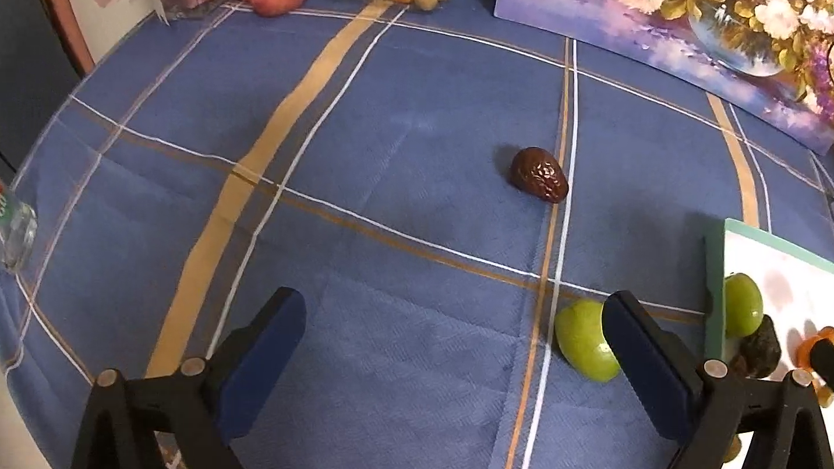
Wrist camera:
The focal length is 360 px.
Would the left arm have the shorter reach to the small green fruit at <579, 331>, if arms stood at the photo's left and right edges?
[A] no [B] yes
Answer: A
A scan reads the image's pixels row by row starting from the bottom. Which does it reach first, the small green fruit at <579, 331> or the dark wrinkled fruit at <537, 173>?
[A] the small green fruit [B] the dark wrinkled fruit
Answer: A
